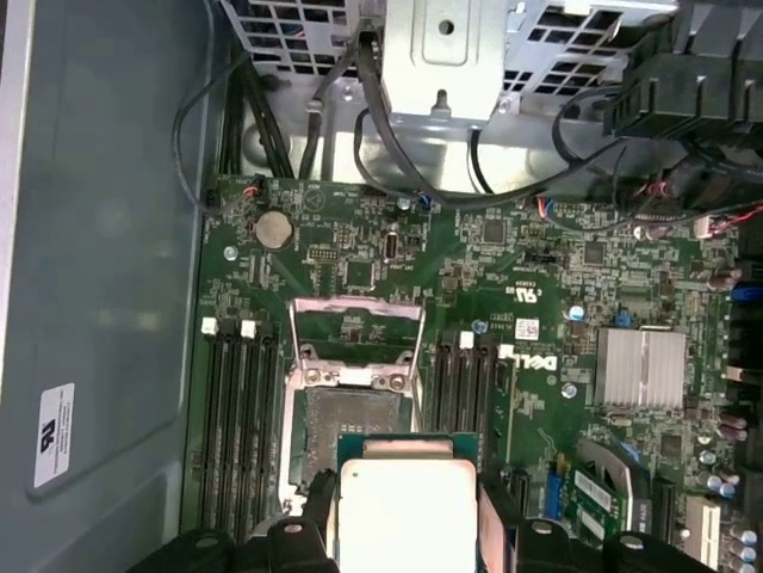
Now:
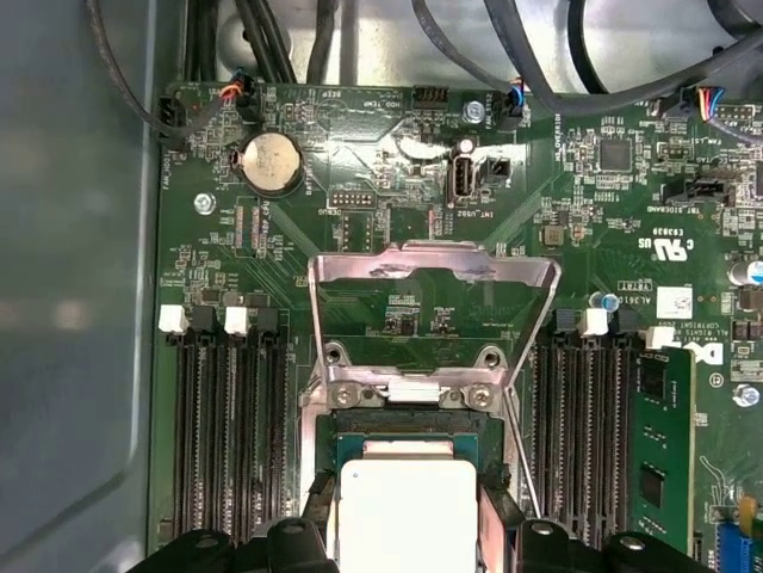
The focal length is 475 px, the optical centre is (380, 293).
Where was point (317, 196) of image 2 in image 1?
[301, 251]
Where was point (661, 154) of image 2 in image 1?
[523, 233]
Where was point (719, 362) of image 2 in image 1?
[554, 368]
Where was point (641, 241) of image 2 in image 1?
[508, 289]
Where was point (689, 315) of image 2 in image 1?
[536, 338]
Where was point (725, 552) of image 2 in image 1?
[549, 488]
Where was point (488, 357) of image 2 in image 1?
[405, 358]
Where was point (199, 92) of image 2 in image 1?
[230, 181]
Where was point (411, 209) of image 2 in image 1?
[361, 262]
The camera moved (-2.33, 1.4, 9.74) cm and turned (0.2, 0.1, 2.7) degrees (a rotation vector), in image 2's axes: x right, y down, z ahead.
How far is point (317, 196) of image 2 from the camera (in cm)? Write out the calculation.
Same point in image 1: (301, 251)
Lens distortion: small
Corrected for the turn = (301, 251) rotated by (-0.2, -0.1, -2.7) degrees = (298, 256)
Shift in y = 256 - 196 = 60 px
Pixels from centre = 256 - 293 = -37 px
Depth = (focal length * move down - pixels from centre * move ahead) / shift = (475 * 1.4 - (-37) * 9.74) / 60 = (665 - (-360.38)) / 60 = 1025.38 / 60 = 17.1 cm
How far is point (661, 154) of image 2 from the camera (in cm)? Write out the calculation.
Same point in image 1: (523, 233)
Lens distortion: small
Corrected for the turn = (523, 233) rotated by (-0.2, -0.1, -2.7) degrees = (519, 228)
Shift in x = 519 - 661 = -142 px
Pixels from centre = 519 - 380 = 139 px
Depth = (focal length * move right - pixels from centre * move ahead) / shift = (475 * (-2.33) - 139 * 9.74) / (-142) = (-1106.75 - 1353.86) / (-142) = -2460.61 / (-142) = 17.3 cm
